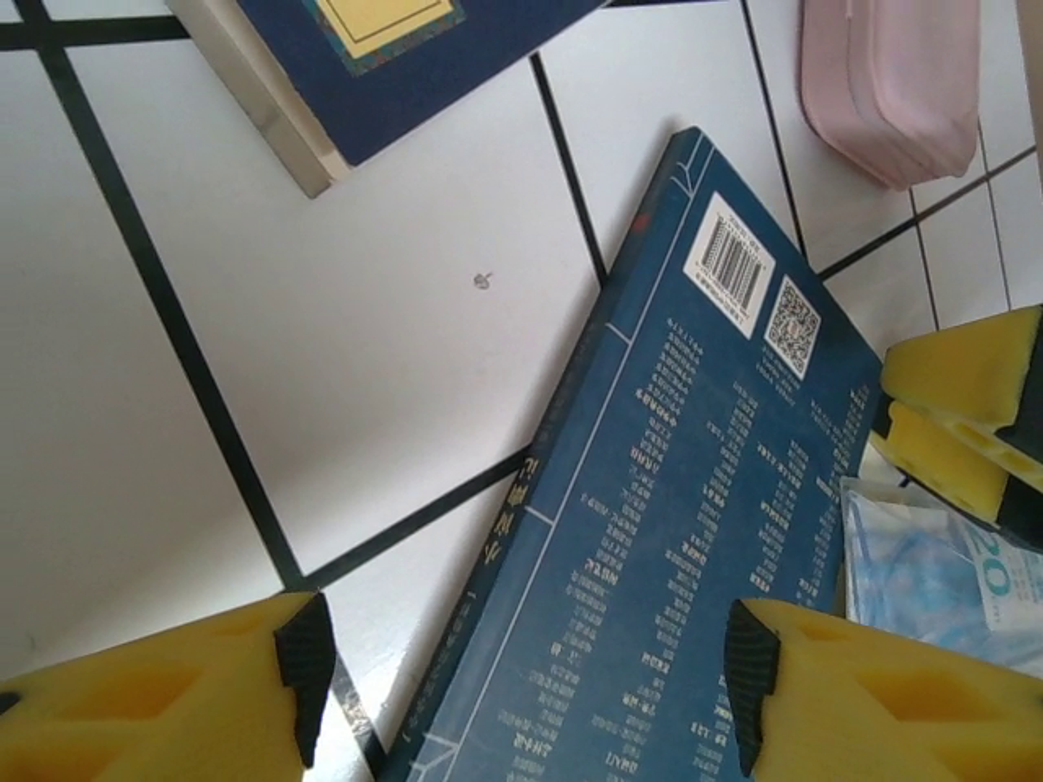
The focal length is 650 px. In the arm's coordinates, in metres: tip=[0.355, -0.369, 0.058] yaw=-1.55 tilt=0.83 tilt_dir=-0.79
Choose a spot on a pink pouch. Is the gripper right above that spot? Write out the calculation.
Pink pouch: at (888, 65)
Where the gripper would land: (384, 577)
Offset right in the picture ≈ 0.163 m
Offset up in the picture ≈ 0.152 m
Picture right, in the arm's axes = (cos(yaw), sin(yaw)) = (cos(-1.55), sin(-1.55)) = (0.021, -1.000)
Picture up, in the arm's axes = (-sin(yaw), cos(yaw)) = (1.000, 0.021)
Move = offset right × picture right + offset up × picture up = 0.163 × (0.021, -1.000) + 0.152 × (1.000, 0.021) = (0.155, -0.160) m
New position = tip + move = (0.355, -0.369) + (0.155, -0.160) = (0.510, -0.529) m
Distance to move = √(0.155² + (-0.160)²) = 0.223 m
Lined up (within 0.02 m)? 0.223 ≥ 0.02, so no
